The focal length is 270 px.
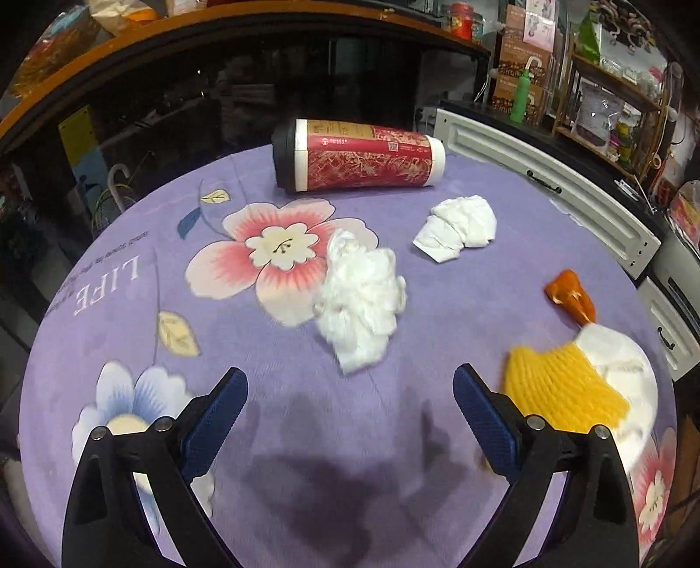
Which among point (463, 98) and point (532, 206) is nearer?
point (532, 206)

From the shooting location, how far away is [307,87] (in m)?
1.106

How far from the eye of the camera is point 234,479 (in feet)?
0.361

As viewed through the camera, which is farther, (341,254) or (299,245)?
(299,245)

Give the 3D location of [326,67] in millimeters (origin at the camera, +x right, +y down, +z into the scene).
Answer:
(-164, -1520, 1323)

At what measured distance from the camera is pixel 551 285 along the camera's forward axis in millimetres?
185

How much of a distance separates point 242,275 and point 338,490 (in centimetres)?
16.8

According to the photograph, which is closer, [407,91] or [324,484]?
[324,484]

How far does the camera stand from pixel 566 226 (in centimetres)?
26.9

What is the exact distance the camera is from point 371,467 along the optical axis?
119mm

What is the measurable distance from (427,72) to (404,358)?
54.49 inches

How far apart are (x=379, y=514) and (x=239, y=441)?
0.282ft

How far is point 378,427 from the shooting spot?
134 mm

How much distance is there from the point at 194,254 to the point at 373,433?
0.694 feet

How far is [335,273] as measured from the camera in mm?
165

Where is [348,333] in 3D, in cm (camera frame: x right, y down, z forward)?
(-0.1, 2.2, 15.1)

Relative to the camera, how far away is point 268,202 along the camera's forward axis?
0.269 metres

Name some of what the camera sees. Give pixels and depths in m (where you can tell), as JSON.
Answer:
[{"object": "yellow foam net", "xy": [565, 393]}, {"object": "crumpled white tissue", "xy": [361, 302], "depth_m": 0.157}, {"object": "purple floral tablecloth", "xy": [438, 315], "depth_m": 0.181}, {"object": "red canister", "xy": [359, 155], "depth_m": 0.237}, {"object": "orange wrapper", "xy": [571, 297], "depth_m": 0.167}, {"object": "white mask", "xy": [630, 372]}]
